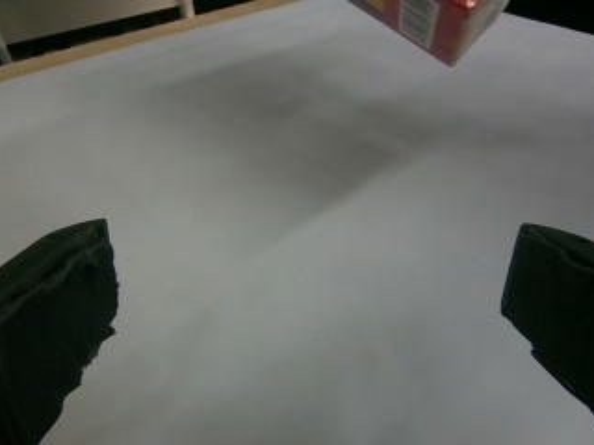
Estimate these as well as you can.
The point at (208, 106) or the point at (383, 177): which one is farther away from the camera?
the point at (208, 106)
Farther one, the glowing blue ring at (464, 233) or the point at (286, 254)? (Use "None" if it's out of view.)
None
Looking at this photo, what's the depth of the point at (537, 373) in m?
~0.176 meters
